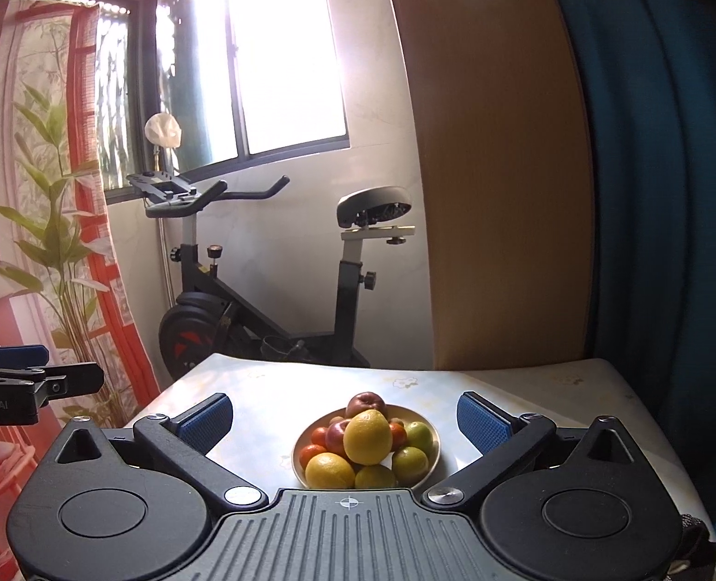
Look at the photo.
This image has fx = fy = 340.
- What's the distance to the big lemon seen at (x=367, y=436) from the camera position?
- 35.6cm.
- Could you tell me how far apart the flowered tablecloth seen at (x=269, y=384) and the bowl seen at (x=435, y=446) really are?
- 36.4cm.
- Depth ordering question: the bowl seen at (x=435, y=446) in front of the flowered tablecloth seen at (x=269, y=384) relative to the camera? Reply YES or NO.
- YES.
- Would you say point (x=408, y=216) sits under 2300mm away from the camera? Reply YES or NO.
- YES.
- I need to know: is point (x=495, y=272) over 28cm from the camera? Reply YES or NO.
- YES.
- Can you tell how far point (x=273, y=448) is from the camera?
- 45.9cm.
